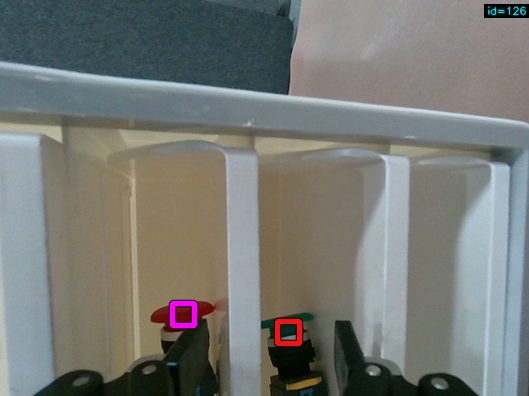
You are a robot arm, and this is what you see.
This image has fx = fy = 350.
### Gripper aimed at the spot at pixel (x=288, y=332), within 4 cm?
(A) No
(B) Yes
B

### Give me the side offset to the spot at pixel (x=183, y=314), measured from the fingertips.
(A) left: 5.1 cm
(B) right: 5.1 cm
A

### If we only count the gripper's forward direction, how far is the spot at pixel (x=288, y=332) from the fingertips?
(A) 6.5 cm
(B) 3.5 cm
A

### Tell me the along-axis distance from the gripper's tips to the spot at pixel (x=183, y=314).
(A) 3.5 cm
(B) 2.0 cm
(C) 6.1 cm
A

